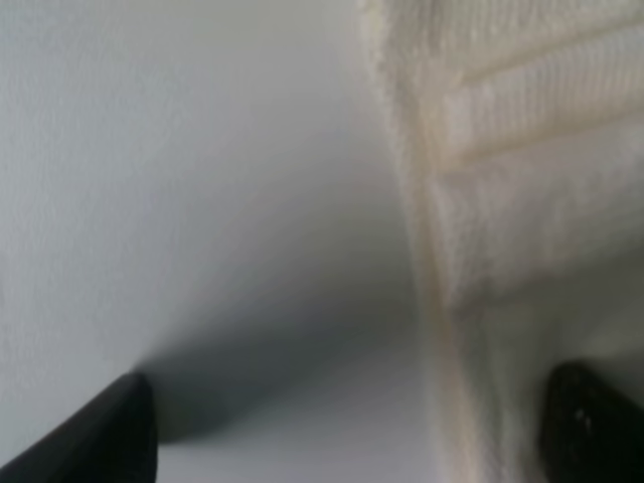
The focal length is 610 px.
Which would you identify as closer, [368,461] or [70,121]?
[70,121]

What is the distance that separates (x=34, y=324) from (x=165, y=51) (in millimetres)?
53

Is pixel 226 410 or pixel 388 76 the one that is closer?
pixel 388 76

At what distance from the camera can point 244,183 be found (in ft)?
0.326

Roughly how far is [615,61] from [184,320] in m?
0.082

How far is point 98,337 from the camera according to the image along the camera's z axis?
0.110 metres

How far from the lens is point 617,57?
94mm

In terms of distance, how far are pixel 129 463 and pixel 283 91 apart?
6.3 cm

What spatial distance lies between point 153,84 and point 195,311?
39 millimetres

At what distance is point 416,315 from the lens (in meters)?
0.109

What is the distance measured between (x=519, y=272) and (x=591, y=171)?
2.0 cm

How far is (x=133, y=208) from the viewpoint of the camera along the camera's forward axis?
10.0 cm

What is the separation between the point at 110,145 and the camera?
9.6 cm

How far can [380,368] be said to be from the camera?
0.372 ft

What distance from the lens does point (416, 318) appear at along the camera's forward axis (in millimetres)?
109

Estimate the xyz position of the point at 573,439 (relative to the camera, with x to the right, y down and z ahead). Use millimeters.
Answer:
(40, 32, 99)

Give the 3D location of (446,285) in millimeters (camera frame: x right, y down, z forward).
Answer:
(22, 8, 105)

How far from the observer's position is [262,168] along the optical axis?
98 millimetres

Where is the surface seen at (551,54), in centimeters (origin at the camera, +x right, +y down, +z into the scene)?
(3.5, -2.8, 9.4)

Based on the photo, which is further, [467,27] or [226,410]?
[226,410]
